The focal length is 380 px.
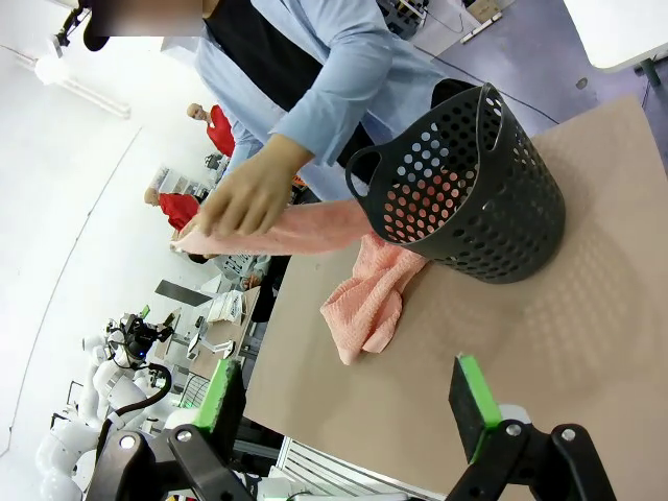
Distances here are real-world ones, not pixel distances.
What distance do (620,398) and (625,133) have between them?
37.6cm

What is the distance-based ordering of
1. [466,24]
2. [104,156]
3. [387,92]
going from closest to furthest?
[387,92] < [466,24] < [104,156]

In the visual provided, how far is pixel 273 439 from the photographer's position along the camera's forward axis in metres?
2.314

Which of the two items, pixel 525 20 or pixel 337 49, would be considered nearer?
pixel 337 49

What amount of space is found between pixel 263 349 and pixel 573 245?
1011 mm

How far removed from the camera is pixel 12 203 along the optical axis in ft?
11.146

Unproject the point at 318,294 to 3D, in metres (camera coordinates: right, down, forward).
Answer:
(-0.049, 0.103, 1.054)

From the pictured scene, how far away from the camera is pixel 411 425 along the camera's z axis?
0.559 m

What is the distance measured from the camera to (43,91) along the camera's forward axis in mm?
3712

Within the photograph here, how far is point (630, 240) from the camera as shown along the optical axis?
0.372 metres

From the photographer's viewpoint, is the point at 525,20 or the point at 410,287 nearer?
the point at 410,287

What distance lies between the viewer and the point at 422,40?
3344 mm

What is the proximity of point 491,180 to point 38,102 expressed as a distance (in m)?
5.751

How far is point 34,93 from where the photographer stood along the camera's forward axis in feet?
11.881

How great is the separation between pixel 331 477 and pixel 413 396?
461 millimetres

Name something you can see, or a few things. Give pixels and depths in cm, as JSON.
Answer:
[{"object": "towel", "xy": [364, 297], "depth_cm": 78.7}, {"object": "basket", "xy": [469, 205], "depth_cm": 37.8}]

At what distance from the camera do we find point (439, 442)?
1.627 ft

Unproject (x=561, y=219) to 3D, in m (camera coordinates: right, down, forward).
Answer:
(0.310, -0.053, 0.456)
